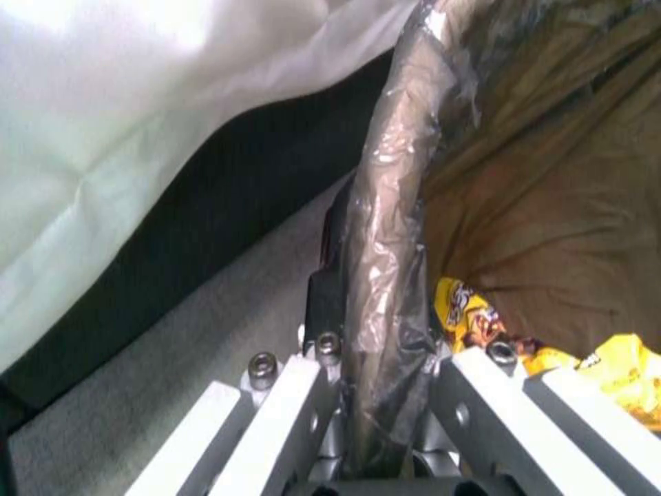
am i right that the point at x=248, y=86 is further from camera than the point at x=53, y=44
Write 1 for yes and 0 for no.
Answer:
1
Where along the depth axis is the point at x=38, y=24, counting from the camera? Reply in plain English.
Answer:
Close to 2.9 inches.
How much is the distance from the point at x=248, y=86 to the point at x=53, y=44? Reply in plain English.
Answer:
About 2.8 inches, straight-line.
